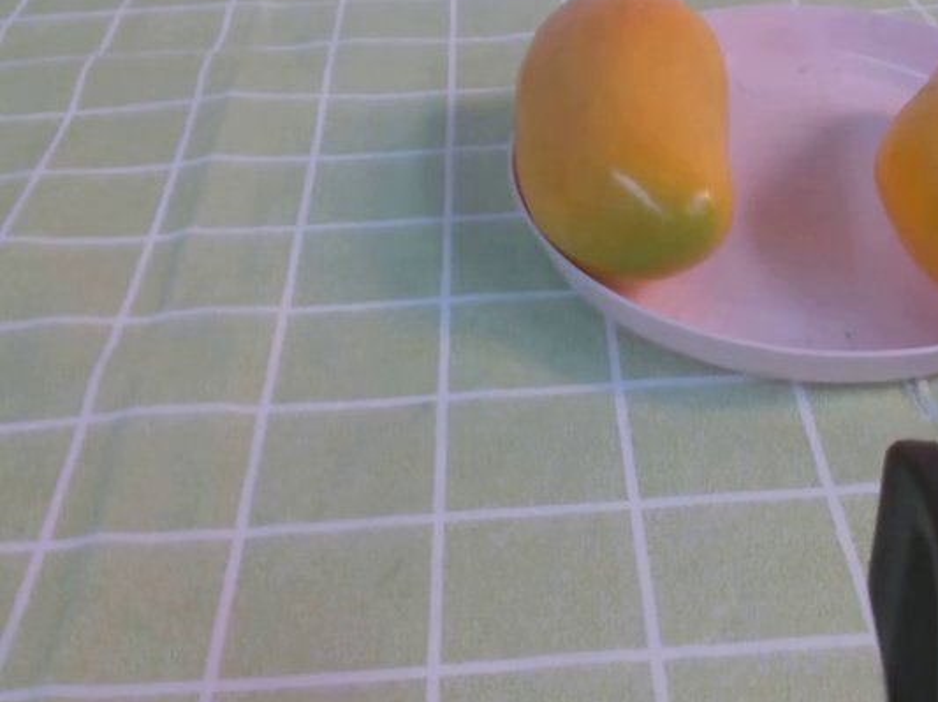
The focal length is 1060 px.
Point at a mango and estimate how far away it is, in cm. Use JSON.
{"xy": [620, 132], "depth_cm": 28.2}
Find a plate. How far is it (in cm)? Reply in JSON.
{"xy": [812, 294], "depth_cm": 31.4}
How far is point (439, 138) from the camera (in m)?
0.39
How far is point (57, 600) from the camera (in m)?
0.25
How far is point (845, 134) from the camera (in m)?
0.38
